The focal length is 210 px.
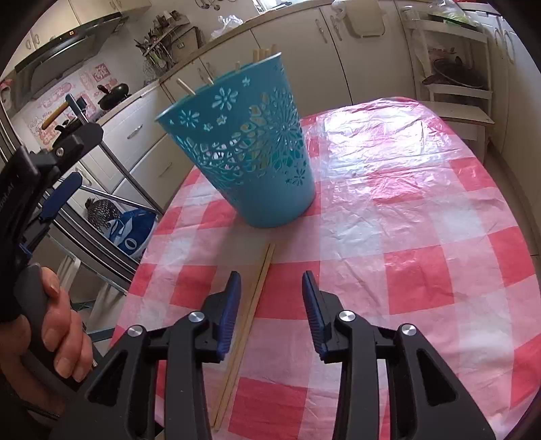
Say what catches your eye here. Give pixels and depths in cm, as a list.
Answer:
- teal perforated holder (250,158): 15.9 cm

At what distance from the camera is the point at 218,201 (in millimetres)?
305

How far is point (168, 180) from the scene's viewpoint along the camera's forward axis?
122.9 centimetres

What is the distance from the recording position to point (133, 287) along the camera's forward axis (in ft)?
0.853

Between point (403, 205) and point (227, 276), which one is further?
point (227, 276)

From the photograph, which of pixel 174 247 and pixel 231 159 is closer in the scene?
pixel 231 159

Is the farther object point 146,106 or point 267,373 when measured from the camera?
point 146,106

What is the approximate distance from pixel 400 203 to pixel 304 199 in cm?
10.2

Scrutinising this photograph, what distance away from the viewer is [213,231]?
0.267 meters

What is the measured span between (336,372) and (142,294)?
260 mm

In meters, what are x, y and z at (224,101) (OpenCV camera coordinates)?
(-0.032, -0.084, 0.118)

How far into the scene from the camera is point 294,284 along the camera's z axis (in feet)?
0.586

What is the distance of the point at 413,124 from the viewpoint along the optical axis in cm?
24.1

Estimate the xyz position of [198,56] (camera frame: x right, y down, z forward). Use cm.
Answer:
(-43.3, -101.2, 86.7)

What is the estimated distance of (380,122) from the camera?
10.83 inches

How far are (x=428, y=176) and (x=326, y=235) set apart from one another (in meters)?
0.141

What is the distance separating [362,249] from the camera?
172mm

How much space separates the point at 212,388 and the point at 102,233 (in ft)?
2.886
